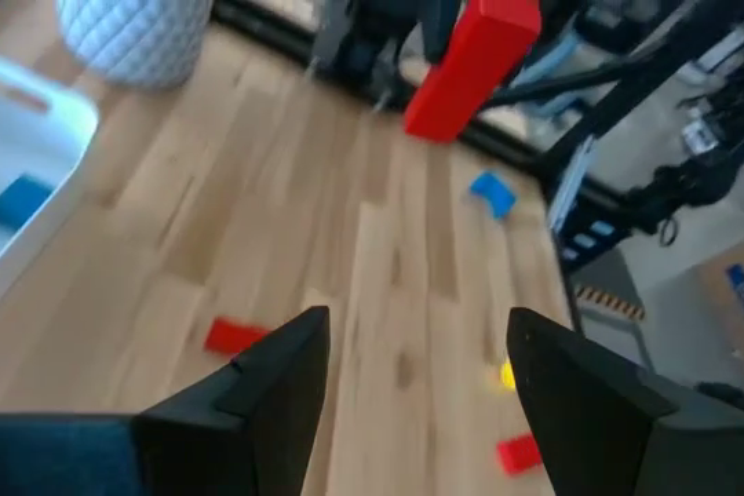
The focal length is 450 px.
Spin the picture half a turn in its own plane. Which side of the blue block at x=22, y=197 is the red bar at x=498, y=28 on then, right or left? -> left
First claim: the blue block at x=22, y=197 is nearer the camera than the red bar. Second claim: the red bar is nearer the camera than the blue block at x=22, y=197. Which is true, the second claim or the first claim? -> the second claim
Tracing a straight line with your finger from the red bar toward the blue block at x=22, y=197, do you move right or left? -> left
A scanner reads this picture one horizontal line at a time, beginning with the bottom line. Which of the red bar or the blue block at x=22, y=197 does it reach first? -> the blue block
